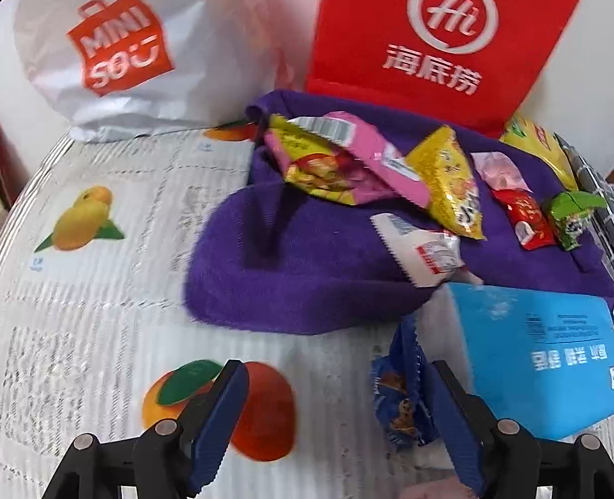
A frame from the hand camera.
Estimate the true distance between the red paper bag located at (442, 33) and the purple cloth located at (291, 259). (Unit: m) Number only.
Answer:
0.245
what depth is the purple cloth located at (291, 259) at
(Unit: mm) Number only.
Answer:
192
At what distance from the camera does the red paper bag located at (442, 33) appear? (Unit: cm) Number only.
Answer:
21.1
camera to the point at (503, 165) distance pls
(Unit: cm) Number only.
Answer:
26.8
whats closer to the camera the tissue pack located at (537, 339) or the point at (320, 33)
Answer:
tissue pack located at (537, 339)
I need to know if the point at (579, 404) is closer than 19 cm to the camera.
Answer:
yes
